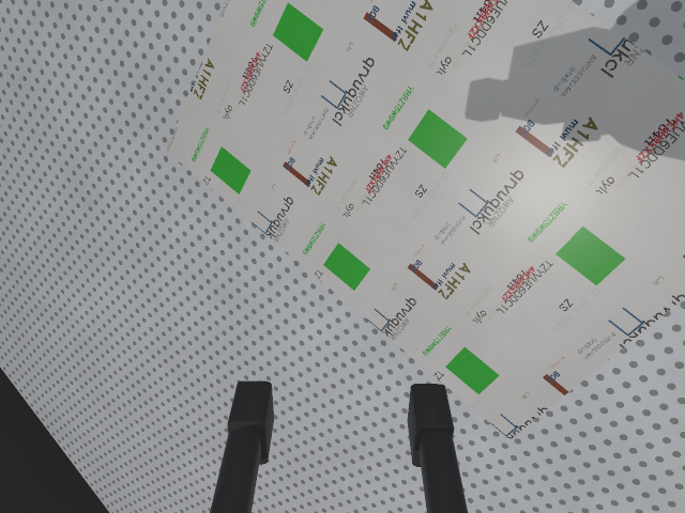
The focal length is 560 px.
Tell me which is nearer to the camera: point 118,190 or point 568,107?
point 568,107

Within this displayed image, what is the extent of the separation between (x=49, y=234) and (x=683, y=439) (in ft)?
1.576

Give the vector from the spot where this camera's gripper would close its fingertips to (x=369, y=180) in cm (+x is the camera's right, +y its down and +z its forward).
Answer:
(1.6, -8.3, 18.4)

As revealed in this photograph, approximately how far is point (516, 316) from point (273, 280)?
0.534 ft

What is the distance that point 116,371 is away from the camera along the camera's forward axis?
498 millimetres

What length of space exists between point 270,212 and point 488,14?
0.578ft

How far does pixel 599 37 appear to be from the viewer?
0.254m

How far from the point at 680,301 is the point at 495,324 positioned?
94mm

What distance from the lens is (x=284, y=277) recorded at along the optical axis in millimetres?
380

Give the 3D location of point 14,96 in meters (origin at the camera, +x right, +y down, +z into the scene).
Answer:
(-0.256, -0.125, 0.435)

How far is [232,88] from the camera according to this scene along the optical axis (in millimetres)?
347

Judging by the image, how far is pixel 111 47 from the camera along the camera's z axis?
0.377 metres

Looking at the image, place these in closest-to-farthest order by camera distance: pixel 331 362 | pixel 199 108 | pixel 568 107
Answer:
pixel 568 107 → pixel 199 108 → pixel 331 362

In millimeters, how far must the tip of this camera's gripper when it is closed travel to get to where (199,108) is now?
273

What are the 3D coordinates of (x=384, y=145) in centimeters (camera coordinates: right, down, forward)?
(2.4, -6.3, 31.7)

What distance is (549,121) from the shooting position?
0.275 m

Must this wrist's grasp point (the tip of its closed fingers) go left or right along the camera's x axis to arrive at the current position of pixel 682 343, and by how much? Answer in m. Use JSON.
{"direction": "right", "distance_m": 0.173}

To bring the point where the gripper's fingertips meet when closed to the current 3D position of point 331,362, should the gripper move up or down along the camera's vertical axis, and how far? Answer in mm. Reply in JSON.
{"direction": "down", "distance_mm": 36}

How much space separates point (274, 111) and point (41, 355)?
37.2cm

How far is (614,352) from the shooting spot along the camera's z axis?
0.300 meters

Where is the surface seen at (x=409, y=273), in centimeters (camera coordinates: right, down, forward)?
(4.0, 1.0, 33.7)

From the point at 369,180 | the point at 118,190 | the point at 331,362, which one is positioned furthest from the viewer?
the point at 118,190

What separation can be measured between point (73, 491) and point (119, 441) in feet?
6.544

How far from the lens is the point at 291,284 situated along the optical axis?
380 mm

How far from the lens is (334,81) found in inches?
12.46

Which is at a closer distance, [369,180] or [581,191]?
[581,191]

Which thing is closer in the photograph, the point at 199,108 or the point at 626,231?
the point at 626,231
